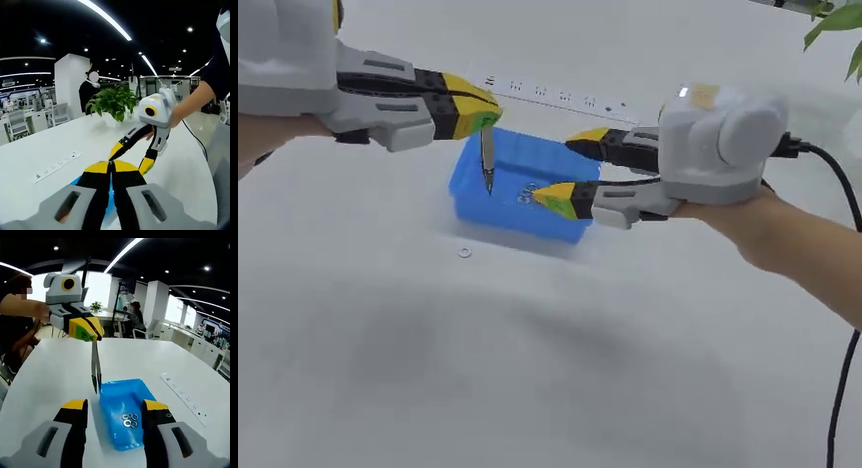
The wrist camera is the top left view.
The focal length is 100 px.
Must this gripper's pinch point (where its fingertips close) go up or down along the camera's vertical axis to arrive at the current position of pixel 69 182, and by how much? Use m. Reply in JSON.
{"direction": "down", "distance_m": 0.166}

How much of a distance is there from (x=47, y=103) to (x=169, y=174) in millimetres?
3694

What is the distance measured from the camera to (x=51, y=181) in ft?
0.799

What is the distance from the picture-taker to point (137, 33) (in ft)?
7.495

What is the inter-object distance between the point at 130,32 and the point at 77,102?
2756 mm

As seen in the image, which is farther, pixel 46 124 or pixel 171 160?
pixel 46 124

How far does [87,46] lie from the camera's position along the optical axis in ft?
9.153

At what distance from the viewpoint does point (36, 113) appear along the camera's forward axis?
6.253 feet

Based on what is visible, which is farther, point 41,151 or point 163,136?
point 41,151

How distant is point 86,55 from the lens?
3.393m

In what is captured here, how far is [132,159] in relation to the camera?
39.1cm

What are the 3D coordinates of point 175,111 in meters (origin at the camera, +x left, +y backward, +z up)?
(-0.163, -0.236, 0.010)

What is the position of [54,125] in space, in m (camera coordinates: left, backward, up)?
(1.490, -2.153, -0.263)

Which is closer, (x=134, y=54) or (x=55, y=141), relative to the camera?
(x=55, y=141)

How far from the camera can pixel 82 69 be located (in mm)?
3250

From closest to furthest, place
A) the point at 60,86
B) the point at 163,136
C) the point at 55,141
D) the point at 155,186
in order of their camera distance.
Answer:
the point at 155,186 → the point at 163,136 → the point at 55,141 → the point at 60,86

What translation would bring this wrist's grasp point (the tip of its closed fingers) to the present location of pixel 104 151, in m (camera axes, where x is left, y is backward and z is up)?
(0.049, -0.353, -0.116)

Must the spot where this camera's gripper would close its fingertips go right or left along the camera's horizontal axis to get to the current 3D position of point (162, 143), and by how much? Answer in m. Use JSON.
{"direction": "right", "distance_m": 0.104}

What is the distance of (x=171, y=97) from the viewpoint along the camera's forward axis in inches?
7.50

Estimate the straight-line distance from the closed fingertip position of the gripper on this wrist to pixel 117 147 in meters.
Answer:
0.114

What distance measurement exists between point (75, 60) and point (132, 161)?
3531 mm

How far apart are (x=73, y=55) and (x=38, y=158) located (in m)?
3.450

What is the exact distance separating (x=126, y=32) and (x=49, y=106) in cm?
323.8

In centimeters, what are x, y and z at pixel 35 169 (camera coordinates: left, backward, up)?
(33.4, -28.6, -23.0)

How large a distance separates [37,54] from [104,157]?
3816 mm

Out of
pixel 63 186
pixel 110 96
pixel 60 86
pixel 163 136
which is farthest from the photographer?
pixel 60 86

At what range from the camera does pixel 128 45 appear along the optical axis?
3005mm
